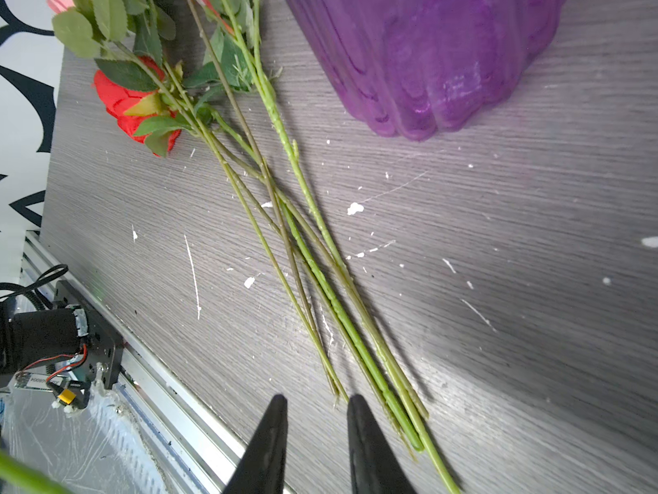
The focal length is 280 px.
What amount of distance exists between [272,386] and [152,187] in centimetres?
24.1

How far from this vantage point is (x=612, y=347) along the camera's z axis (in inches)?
4.80

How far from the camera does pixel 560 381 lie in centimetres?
12.9

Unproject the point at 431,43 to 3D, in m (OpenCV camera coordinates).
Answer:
(0.035, -0.067, 0.099)

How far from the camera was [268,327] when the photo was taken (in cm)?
21.4

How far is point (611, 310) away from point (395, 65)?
0.433 feet

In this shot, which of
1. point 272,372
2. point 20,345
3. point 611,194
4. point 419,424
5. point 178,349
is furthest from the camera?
point 20,345

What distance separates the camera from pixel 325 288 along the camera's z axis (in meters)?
0.19

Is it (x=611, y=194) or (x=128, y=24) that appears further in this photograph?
(x=128, y=24)

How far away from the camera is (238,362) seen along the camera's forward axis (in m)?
0.23

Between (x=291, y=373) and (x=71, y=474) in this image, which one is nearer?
(x=291, y=373)

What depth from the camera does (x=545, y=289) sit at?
5.26 inches

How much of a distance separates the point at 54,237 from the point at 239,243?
0.43 meters

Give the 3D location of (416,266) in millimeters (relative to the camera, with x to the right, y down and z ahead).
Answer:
(50, 11, 162)

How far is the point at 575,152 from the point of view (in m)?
0.13

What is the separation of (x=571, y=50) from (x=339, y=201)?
0.13 meters

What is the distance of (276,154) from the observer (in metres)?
0.22
